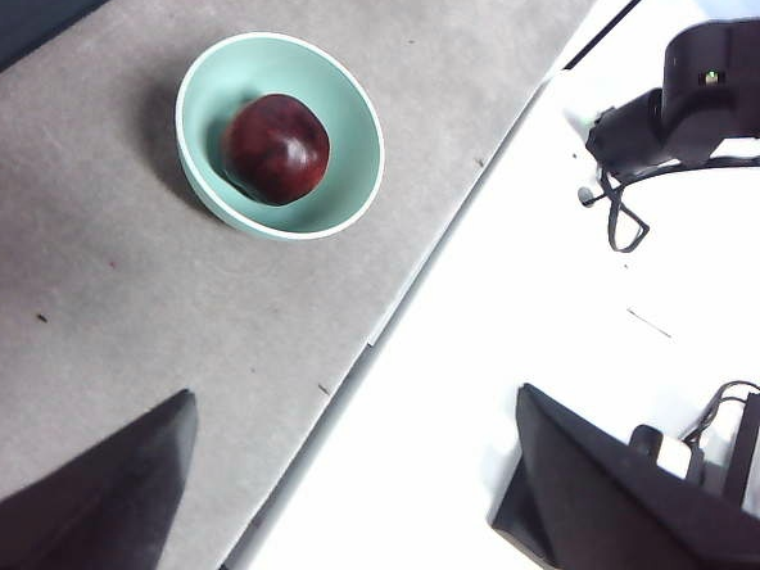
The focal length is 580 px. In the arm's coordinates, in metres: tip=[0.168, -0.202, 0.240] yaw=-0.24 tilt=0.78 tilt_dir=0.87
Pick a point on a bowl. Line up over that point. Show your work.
Bowl: at (357, 199)
Where the gripper would land: (197, 436)
Gap right in the image ≈ 0.073 m
Gap up in the image ≈ 0.133 m
Image right, in the arm's axes = (cos(yaw), sin(yaw)) = (cos(-0.24), sin(-0.24)) = (0.971, -0.238)
Image up, in the arm's axes = (-sin(yaw), cos(yaw)) = (0.238, 0.971)
Move = gap right × image right + gap up × image up = 0.073 × (0.971, -0.238) + 0.133 × (0.238, 0.971) = (0.103, 0.112) m
Target = tip + move = (0.168, -0.202) + (0.103, 0.112) = (0.271, -0.090) m
Length of the move = √(0.103² + 0.112²) = 0.152 m
Lined up before the move (within 0.02 m)? 0.152 ≥ 0.02, so no
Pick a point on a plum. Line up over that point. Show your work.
Plum: at (275, 148)
Where the gripper would land: (197, 436)
Gap right in the image ≈ 0.019 m
Gap up in the image ≈ 0.148 m
Image right, in the arm's axes = (cos(yaw), sin(yaw)) = (cos(-0.24), sin(-0.24)) = (0.971, -0.238)
Image up, in the arm's axes = (-sin(yaw), cos(yaw)) = (0.238, 0.971)
Move = gap right × image right + gap up × image up = 0.019 × (0.971, -0.238) + 0.148 × (0.238, 0.971) = (0.054, 0.139) m
Target = tip + move = (0.168, -0.202) + (0.054, 0.139) = (0.222, -0.063) m
Length of the move = √(0.054² + 0.139²) = 0.149 m
Lined up before the move (within 0.02 m)? 0.149 ≥ 0.02, so no
